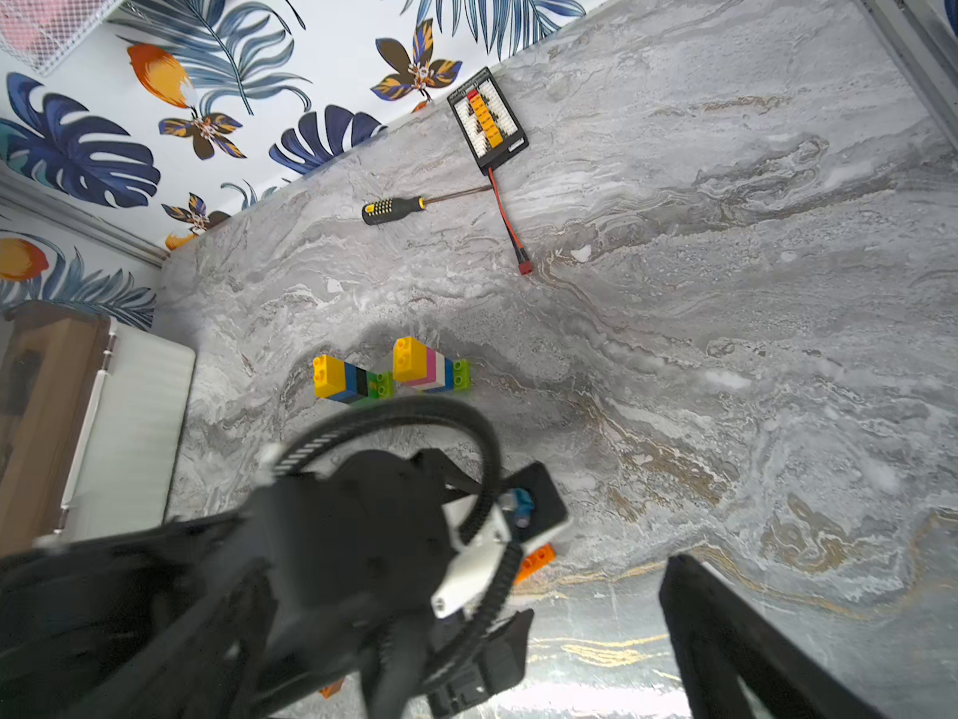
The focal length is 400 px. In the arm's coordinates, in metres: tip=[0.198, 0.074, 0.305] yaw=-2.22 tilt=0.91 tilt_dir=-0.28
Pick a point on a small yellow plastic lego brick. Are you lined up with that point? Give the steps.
Small yellow plastic lego brick: at (409, 353)
Spot straight below the gripper: (618, 536)
Error right in the picture ≈ -0.163 m
Error up in the picture ≈ 0.149 m
Picture right, in the arm's axes = (cos(yaw), sin(yaw)) = (cos(-2.22), sin(-2.22)) = (-0.605, -0.797)
Picture up, in the arm's axes = (-sin(yaw), cos(yaw)) = (0.797, -0.605)
Move = error right · picture right + error up · picture up = -0.163 · (-0.605, -0.797) + 0.149 · (0.797, -0.605) = (0.217, 0.040) m
Target = tip + move = (0.198, 0.074) + (0.217, 0.040) = (0.415, 0.114) m
Length of the move = √(0.217² + 0.040²) = 0.221 m
Lined up (within 0.02 m)? 0.221 ≥ 0.02, so no
